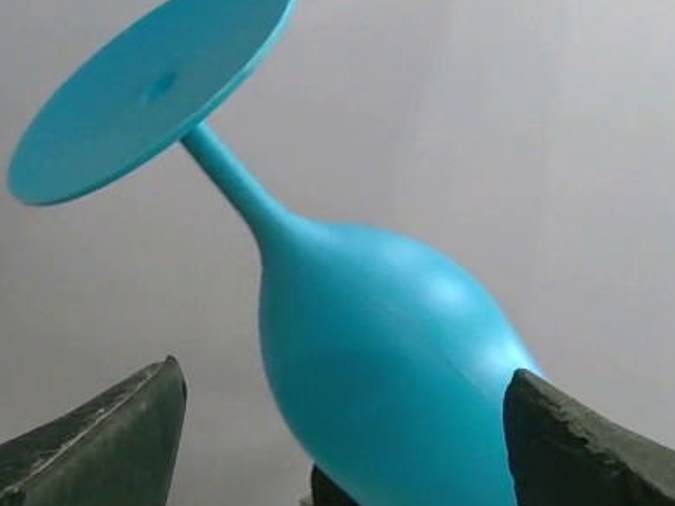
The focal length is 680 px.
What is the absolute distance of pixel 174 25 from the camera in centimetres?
16.5

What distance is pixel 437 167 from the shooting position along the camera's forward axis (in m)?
0.64

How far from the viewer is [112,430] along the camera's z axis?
0.11m

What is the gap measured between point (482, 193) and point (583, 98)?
0.406 feet

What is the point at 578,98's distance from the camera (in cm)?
62.2

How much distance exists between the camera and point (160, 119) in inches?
5.22

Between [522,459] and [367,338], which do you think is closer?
[522,459]

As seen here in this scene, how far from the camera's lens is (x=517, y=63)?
0.63 m

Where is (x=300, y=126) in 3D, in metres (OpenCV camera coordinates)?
(-0.035, -0.118, 0.649)

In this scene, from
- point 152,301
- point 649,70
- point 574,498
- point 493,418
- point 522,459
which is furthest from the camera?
point 152,301

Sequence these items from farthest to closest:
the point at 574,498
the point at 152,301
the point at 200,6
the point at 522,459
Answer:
the point at 152,301
the point at 200,6
the point at 522,459
the point at 574,498

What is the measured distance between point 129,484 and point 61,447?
0.02 metres

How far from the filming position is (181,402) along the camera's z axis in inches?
6.02

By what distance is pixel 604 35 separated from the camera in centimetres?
62.0

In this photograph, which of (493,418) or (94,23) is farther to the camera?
(94,23)

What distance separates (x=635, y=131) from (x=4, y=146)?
1.977ft

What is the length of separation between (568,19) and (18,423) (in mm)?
658

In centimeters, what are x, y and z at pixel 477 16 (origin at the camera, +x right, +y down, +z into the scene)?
(12.8, -21.5, 63.3)

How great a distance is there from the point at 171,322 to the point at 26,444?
1.919 ft

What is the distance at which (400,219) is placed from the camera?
0.64m

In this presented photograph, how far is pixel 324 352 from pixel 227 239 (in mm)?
497

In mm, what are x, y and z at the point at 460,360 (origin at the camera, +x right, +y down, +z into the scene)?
(33, 29, 181)

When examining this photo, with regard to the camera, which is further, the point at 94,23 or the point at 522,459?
the point at 94,23
